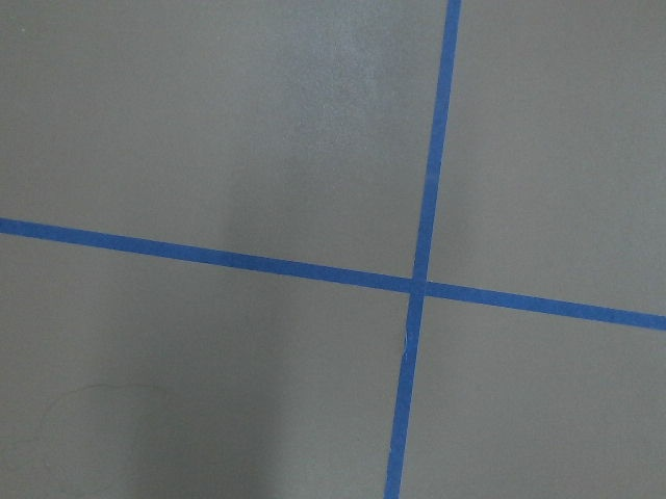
**From the camera, how far is the spot at column 347, row 363? Answer in a sentence.**
The depth is 12.2 inches.

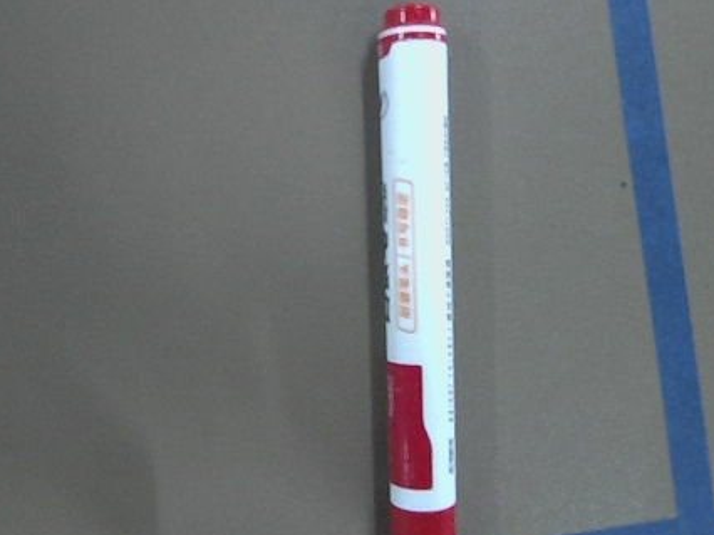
**From the camera, how far is the spot at column 359, row 238? Answer in a sentence.**
The depth is 7.2 inches.

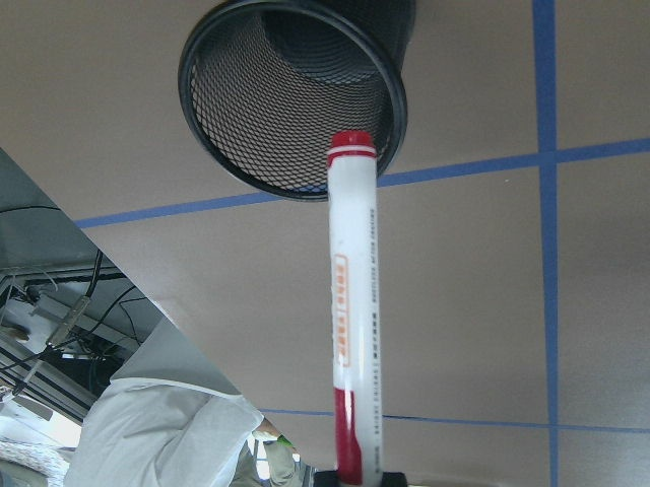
**From the camera, how far is the spot at column 616, row 440? Answer in a sentence.**
The depth is 22.2 inches.

